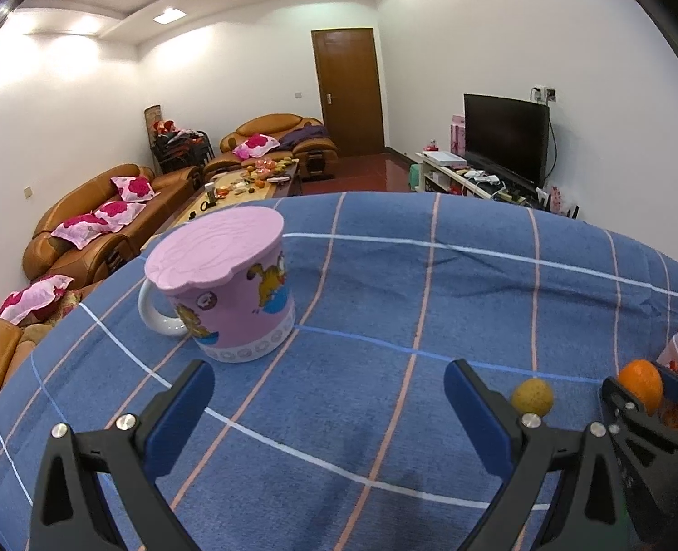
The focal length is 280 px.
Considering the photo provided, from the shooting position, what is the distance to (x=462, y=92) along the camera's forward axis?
1738mm

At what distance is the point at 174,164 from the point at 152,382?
3.861 m

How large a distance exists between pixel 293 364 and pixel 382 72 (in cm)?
435.2

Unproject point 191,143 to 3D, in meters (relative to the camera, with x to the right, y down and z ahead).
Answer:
(-1.904, -1.748, 2.963)

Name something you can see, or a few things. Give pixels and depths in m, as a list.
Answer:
- pink mug [241, 309]: 0.159 m

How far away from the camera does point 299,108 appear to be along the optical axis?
3422mm

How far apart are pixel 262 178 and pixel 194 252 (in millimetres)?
1724

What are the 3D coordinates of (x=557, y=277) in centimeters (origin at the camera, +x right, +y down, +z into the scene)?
(17.5, 0.0, 17.1)

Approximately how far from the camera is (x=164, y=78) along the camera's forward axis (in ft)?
8.946

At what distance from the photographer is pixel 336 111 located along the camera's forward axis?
353.4 centimetres

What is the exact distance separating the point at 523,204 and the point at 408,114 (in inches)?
96.36

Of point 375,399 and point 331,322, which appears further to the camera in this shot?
point 331,322

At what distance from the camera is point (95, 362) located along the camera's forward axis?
0.164 m

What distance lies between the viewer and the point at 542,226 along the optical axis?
0.618 ft

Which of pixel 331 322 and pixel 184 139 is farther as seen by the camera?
pixel 184 139

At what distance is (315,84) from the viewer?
326.7 centimetres

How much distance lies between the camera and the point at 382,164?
138.61 inches

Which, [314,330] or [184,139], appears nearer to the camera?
[314,330]
